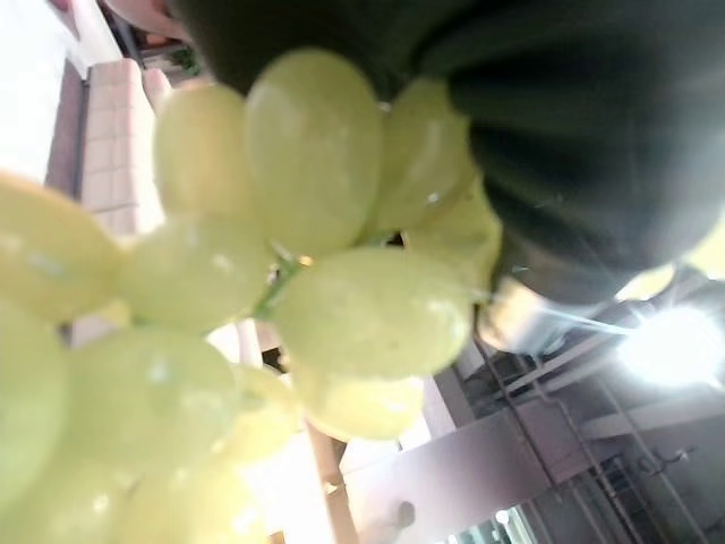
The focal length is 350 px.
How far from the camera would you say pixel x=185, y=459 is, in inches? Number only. 3
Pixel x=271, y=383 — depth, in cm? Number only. 9
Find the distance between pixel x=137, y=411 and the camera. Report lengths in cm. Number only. 6
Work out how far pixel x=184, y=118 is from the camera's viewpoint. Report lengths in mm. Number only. 64
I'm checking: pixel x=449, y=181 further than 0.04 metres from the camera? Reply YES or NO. YES
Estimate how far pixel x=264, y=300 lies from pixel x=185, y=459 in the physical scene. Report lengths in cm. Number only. 3
